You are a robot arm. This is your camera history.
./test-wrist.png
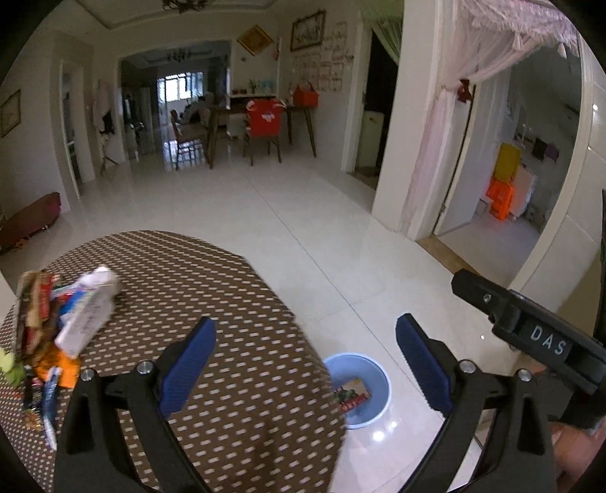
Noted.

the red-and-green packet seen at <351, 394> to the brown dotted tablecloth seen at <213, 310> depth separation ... 44.7 cm
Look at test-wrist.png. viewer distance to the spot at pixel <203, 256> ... 29.1 cm
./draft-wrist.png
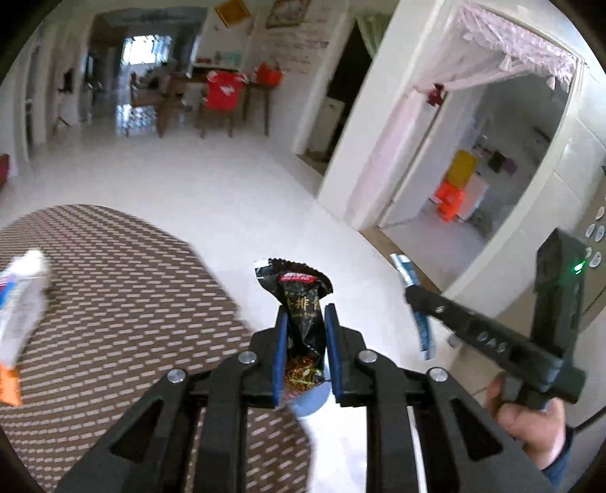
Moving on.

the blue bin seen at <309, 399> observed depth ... 66.4 cm
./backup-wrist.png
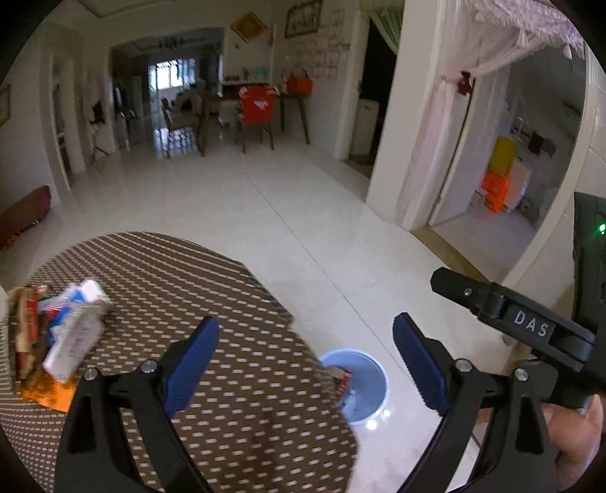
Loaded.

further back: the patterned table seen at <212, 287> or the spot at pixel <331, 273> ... the spot at pixel <331, 273>
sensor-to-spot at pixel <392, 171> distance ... 149.2 cm
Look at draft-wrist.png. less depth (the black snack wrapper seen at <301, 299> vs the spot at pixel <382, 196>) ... the black snack wrapper seen at <301, 299>
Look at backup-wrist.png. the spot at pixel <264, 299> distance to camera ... 24.5 cm
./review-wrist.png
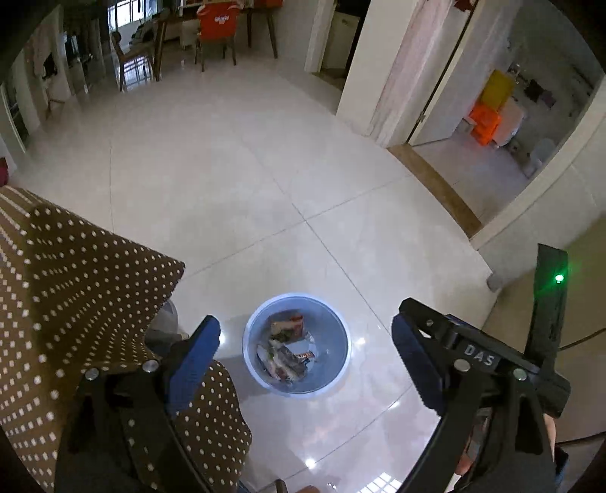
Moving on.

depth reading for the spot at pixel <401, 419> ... 60.4 cm
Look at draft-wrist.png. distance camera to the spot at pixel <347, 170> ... 156.7 cm
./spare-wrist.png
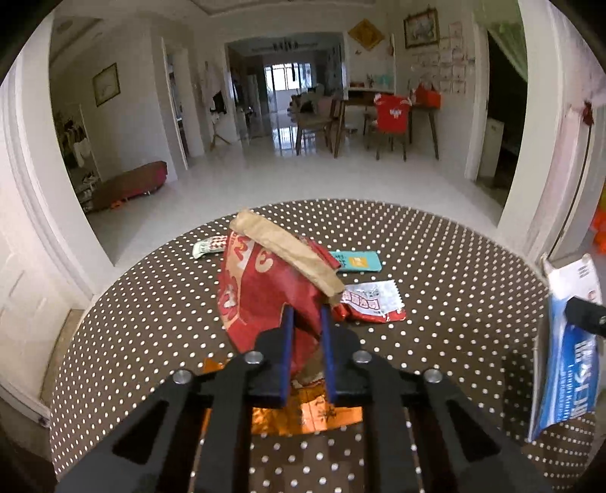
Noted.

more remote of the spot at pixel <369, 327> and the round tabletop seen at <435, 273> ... the round tabletop seen at <435, 273>
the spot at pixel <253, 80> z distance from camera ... 349.1 cm
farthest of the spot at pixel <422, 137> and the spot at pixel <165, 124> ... the spot at pixel <422, 137>
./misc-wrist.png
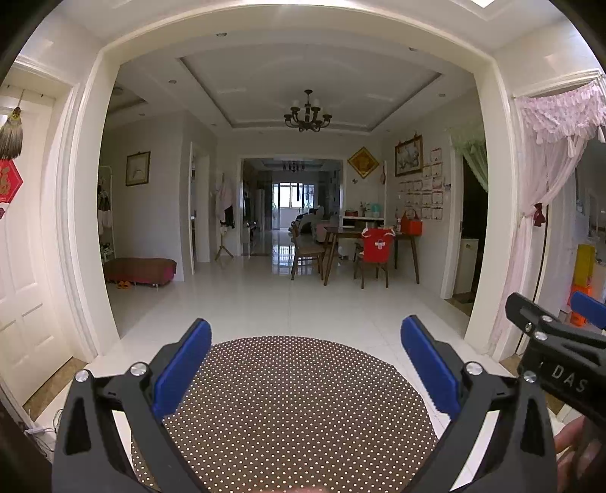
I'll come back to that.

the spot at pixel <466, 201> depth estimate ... 226.9 cm
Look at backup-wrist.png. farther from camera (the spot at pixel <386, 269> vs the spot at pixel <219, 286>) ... the spot at pixel <386, 269>
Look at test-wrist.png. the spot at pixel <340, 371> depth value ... 69.8 cm
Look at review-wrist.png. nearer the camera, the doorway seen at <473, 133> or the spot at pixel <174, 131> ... the spot at pixel <174, 131>
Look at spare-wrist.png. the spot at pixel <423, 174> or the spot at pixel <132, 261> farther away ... the spot at pixel <423, 174>
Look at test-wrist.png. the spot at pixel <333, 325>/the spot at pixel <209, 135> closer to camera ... the spot at pixel <333, 325>
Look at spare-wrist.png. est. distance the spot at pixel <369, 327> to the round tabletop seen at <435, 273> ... 9.8 cm
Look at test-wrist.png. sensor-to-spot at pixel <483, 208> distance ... 216.5 cm
